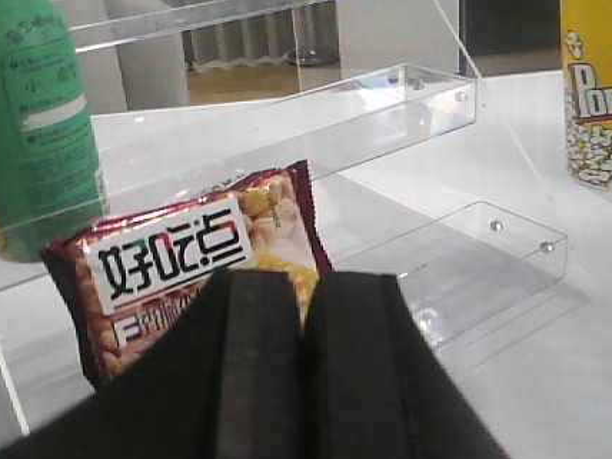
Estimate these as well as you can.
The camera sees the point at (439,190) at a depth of 63.1 centimeters.
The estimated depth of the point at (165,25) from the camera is 43.0 centimeters.
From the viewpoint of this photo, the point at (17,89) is 32.2 centimeters away.
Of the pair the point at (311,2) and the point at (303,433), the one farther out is the point at (311,2).
